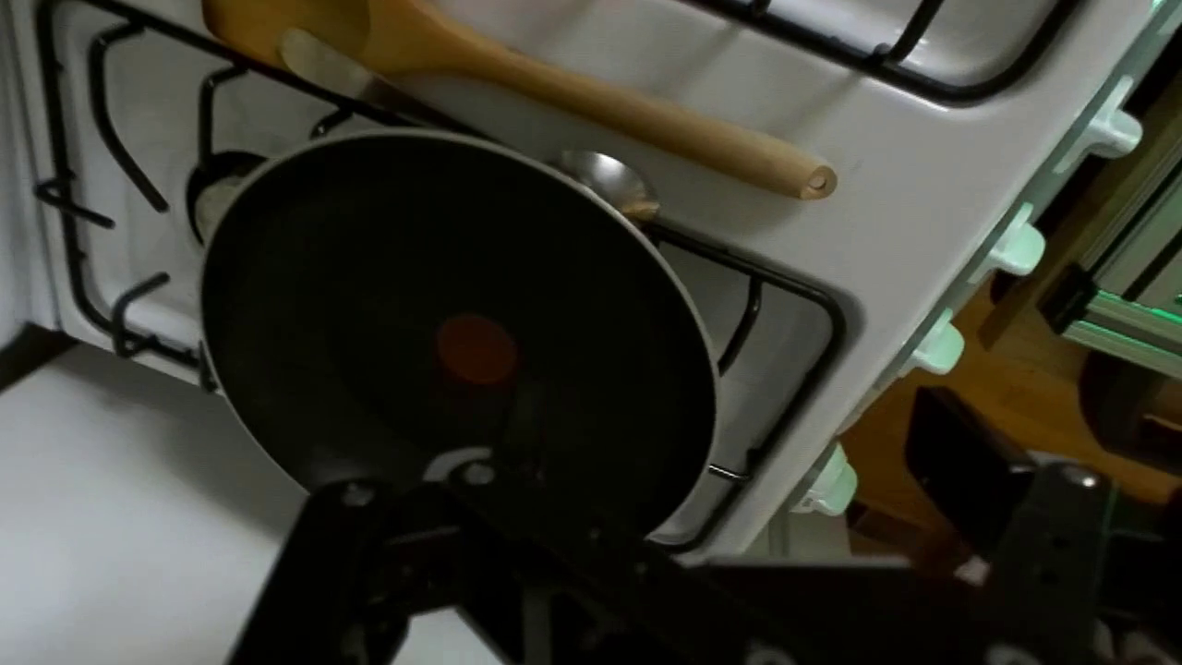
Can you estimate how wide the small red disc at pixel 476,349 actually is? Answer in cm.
4.7 centimetres
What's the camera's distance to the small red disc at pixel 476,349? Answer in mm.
375 millimetres
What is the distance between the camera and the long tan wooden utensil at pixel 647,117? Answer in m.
0.307 metres
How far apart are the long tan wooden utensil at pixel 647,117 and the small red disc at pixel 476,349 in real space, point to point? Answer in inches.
6.1 inches
